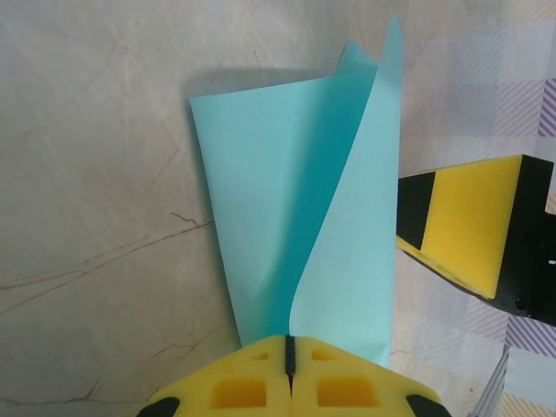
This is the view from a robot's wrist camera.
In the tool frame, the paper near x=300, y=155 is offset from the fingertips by 2 millimetres to the right, 46 millimetres up and 25 millimetres forward.
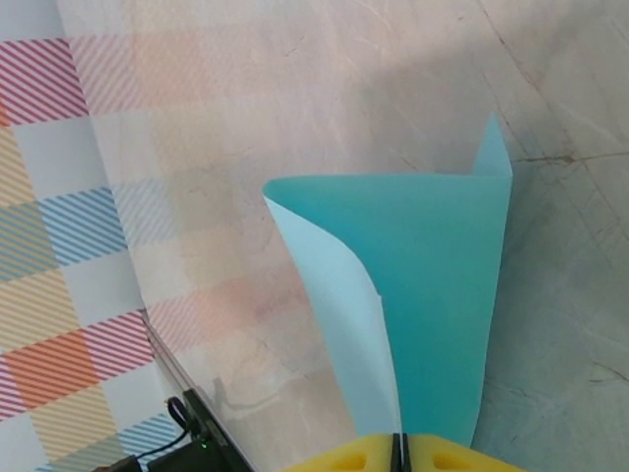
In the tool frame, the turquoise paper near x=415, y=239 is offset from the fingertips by 3 millimetres to the right, 25 millimetres up and 39 millimetres forward.
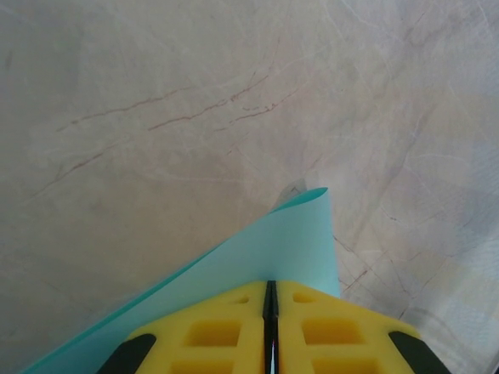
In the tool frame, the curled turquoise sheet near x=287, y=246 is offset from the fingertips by 5 millimetres to the right, 14 millimetres up and 5 millimetres forward.
